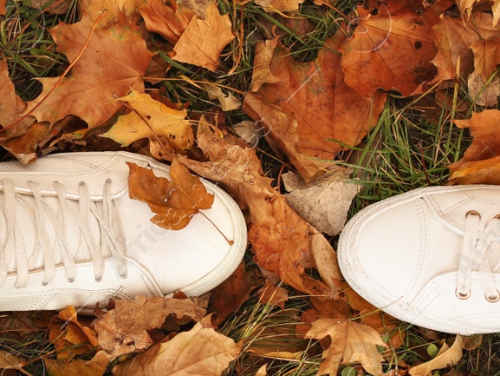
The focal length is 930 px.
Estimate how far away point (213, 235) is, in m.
0.587
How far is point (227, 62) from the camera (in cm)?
61.3
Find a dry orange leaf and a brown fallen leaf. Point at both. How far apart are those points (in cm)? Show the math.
Dry orange leaf: pixel (308, 105), depth ~ 60.6 cm
Brown fallen leaf: pixel (262, 211), depth ~ 60.4 cm
Gap in the image plane ~ 7.5 cm
Depth gap = 60.6 - 60.4 = 0.2 cm
Distance = sqrt(gap in the image plane**2 + depth gap**2) = sqrt(7.5**2 + 0.2**2) = 7.5 cm
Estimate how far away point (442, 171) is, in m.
0.618
